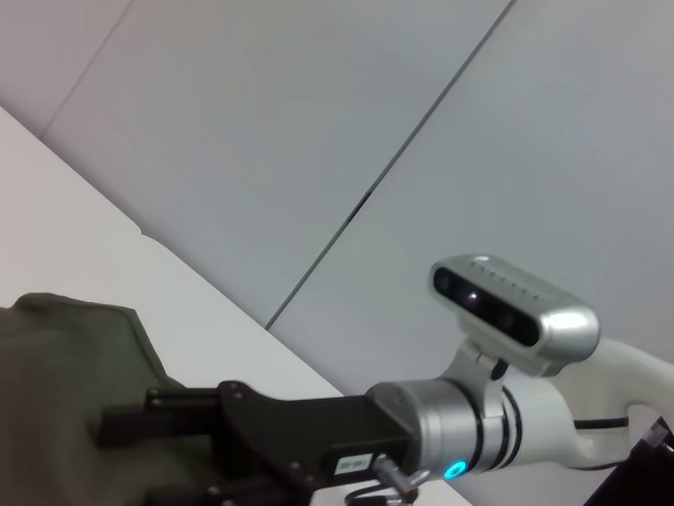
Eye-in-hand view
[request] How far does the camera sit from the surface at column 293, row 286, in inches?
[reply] 33.0
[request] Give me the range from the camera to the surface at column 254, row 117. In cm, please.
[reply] 84.8
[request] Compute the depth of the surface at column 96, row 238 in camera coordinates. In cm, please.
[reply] 73.3
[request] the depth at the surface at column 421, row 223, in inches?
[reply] 31.8
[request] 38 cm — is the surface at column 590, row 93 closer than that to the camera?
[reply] No.
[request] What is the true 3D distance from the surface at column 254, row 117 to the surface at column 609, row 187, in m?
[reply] 0.408
